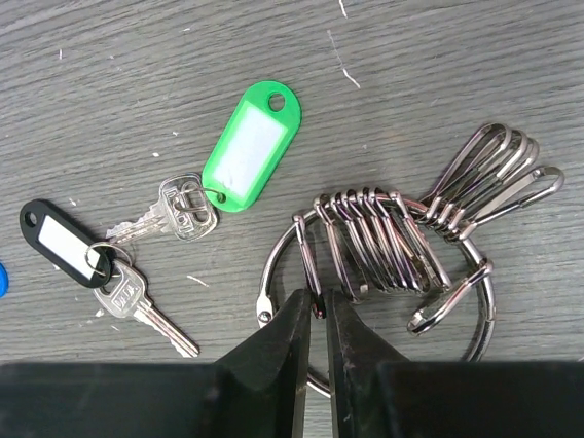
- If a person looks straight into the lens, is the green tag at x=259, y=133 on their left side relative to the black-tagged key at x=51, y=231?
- Yes
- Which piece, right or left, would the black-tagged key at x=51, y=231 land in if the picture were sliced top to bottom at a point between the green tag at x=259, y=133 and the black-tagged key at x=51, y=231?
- Left
